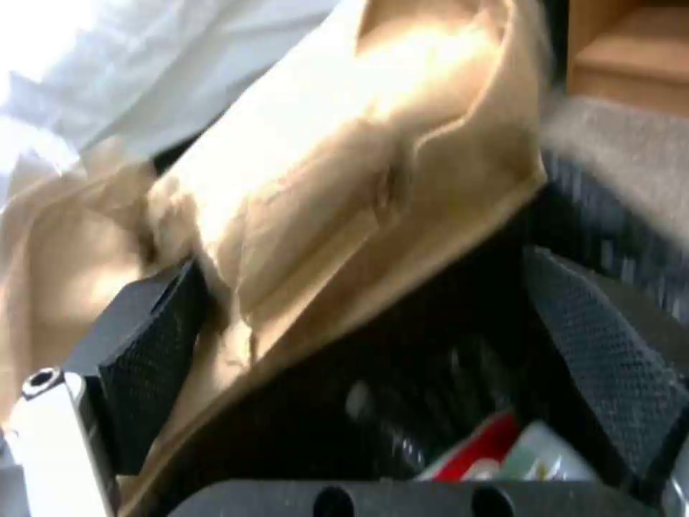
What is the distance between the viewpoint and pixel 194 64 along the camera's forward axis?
16.53 inches

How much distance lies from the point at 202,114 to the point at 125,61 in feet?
0.320

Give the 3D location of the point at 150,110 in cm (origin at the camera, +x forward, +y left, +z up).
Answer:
(41.0, 22.9, 12.9)

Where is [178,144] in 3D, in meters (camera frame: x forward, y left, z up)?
(0.462, 0.221, 0.112)

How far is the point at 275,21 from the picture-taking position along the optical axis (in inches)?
17.76

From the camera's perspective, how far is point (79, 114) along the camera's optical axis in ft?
1.192

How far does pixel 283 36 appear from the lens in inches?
18.22

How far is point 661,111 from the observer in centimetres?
59.7

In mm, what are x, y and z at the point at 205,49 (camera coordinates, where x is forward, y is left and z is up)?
(421, 168, 189)

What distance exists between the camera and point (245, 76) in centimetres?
46.1

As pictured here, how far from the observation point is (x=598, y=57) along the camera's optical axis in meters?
0.665

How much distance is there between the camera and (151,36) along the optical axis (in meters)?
0.375

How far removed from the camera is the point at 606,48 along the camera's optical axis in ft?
2.181

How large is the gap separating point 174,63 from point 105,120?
8.9cm

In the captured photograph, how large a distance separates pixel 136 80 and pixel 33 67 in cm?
8.6
